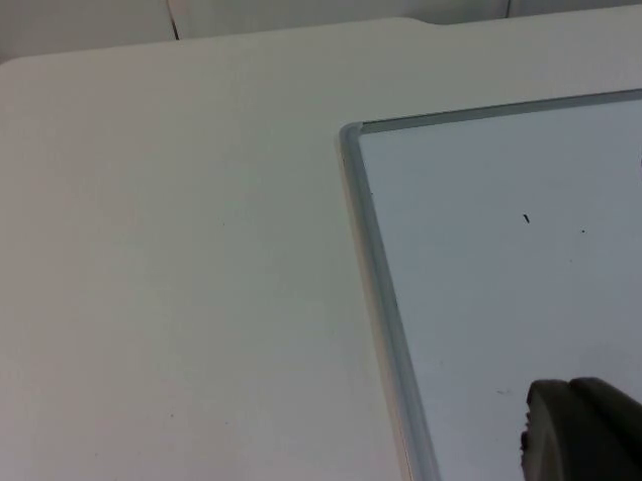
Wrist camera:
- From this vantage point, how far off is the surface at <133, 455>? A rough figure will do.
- ~40cm
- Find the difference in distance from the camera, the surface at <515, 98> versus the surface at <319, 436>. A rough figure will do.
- ~23cm
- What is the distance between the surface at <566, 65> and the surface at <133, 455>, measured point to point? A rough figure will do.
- ~57cm
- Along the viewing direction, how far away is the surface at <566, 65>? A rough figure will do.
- ~67cm
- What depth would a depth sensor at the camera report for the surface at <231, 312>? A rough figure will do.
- ~47cm
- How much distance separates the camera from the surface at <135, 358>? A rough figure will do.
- ~45cm
